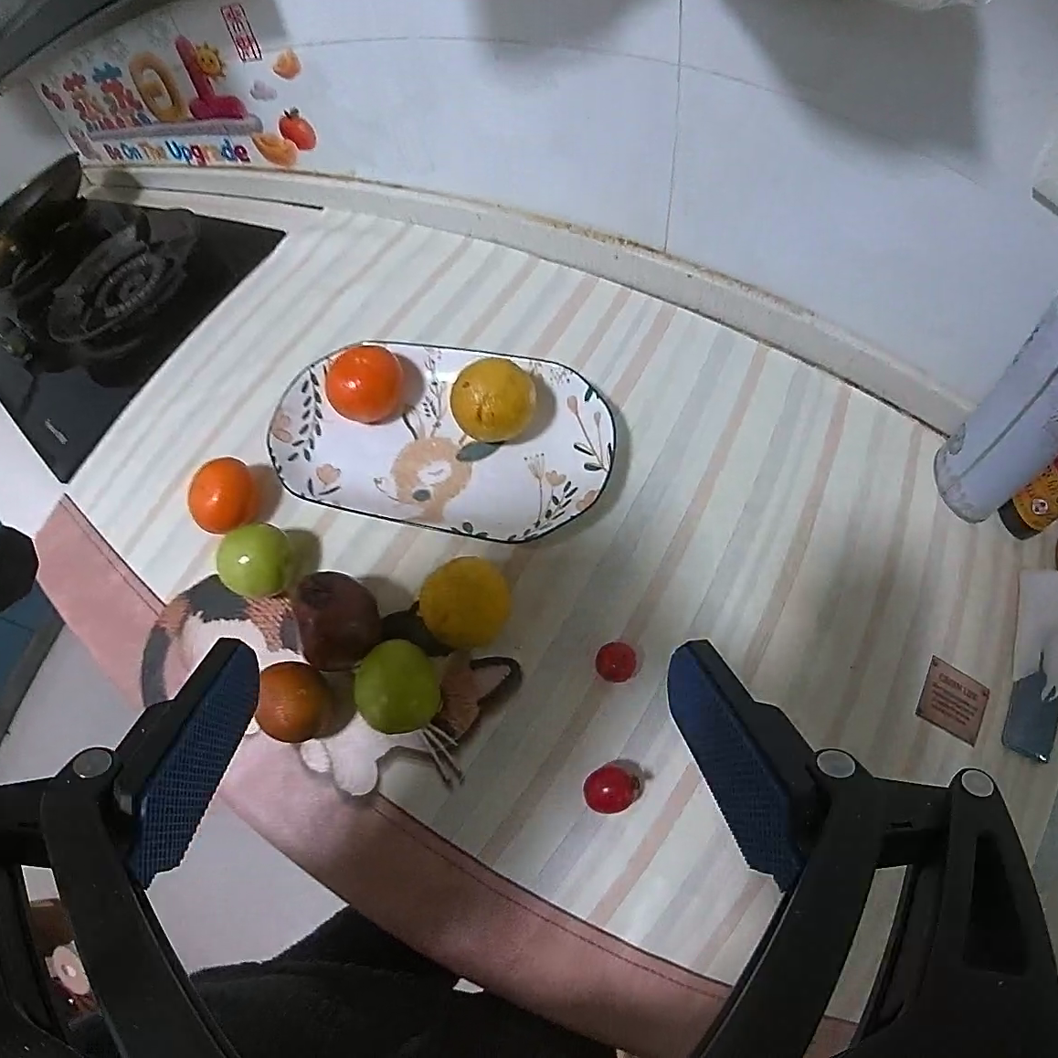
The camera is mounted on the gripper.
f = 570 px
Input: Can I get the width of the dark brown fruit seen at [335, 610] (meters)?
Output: The dark brown fruit seen at [335, 610]: about 0.053 m.
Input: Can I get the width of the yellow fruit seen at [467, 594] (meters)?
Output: The yellow fruit seen at [467, 594]: about 0.058 m.
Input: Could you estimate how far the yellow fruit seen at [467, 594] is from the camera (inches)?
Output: Approximately 13.6 in.
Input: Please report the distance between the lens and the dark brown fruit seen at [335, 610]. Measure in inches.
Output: Its depth is about 13.5 in.
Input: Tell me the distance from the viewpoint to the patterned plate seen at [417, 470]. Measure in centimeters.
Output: Roughly 44.1 cm.
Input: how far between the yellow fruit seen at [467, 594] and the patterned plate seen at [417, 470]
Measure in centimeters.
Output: It's about 13.1 cm.
